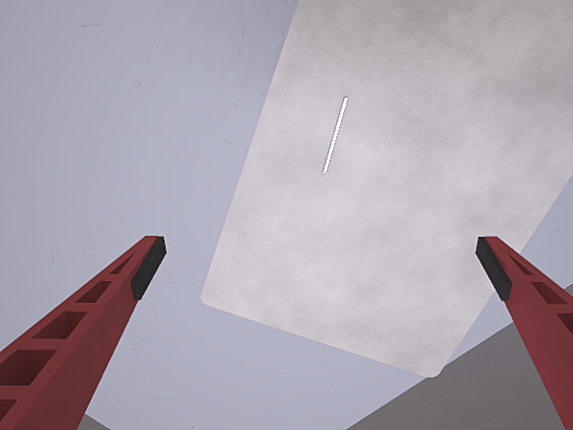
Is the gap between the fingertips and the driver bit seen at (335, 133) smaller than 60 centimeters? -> Yes.
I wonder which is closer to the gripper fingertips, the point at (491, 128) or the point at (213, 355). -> The point at (491, 128).
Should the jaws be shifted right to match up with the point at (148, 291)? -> No.
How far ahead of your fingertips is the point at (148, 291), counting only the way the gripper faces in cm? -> Roughly 25.4 centimeters.
